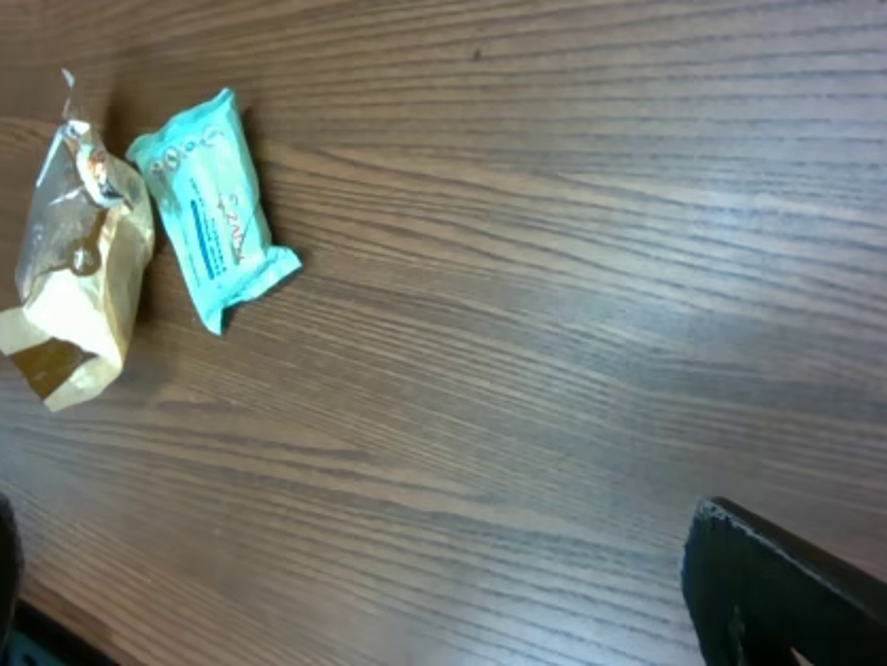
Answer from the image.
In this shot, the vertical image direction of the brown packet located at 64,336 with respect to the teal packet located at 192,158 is down.
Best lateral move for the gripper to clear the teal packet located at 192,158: right.
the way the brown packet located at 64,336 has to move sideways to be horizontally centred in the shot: right.
